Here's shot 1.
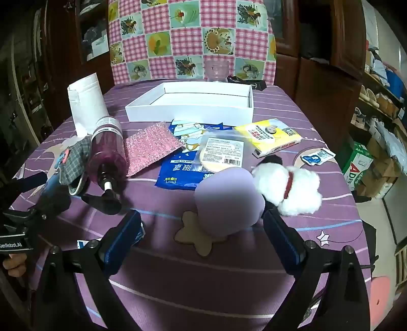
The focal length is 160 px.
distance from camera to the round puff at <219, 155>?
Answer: 7.6 inches
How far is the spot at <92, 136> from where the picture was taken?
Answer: 7.4 inches
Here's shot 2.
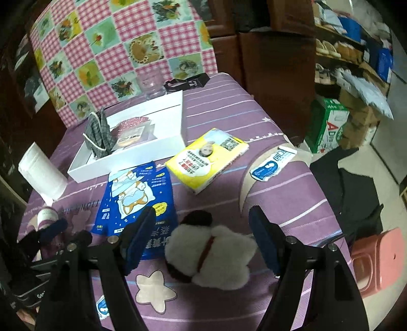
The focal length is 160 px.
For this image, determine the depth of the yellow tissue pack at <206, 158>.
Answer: 7.9 inches
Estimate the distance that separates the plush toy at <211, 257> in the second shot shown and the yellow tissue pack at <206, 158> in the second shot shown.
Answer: 4.9 inches
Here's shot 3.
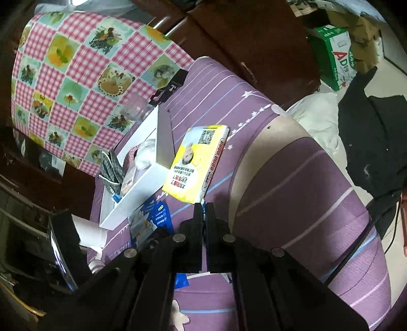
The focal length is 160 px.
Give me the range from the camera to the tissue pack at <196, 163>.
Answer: 7.0 inches
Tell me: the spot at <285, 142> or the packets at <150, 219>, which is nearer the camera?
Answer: the spot at <285, 142>
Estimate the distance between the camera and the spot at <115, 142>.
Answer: 24.7 inches
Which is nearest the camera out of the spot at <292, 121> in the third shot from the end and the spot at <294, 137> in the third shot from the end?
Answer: the spot at <294, 137> in the third shot from the end
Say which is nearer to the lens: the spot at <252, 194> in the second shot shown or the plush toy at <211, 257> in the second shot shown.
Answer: the plush toy at <211, 257> in the second shot shown
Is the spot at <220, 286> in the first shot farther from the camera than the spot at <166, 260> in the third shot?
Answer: yes
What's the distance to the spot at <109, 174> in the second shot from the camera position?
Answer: 9.8 inches
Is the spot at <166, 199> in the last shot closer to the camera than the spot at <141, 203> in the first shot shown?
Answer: no
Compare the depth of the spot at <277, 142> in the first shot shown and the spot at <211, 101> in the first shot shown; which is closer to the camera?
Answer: the spot at <277, 142> in the first shot shown
